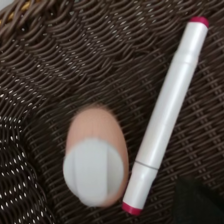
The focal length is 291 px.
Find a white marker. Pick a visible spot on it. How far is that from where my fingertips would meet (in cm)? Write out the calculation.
Where the fingertips would meet: pixel (80, 188), depth ≈ 12.4 cm
White marker: pixel (166, 113), depth ≈ 21.7 cm
Ahead = object depth - fingertip depth = 21.7 - 12.4 = 9.3 cm
Right of the fingertips ≈ 6.6 cm
Down from the fingertips ≈ -3.3 cm
Total distance = √(ahead² + right² + down²) = √(9.3² + 6.6² + (-3.3)²) = 11.9 cm
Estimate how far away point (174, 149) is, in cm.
23.0
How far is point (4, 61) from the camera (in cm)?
20.5
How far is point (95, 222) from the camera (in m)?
0.240
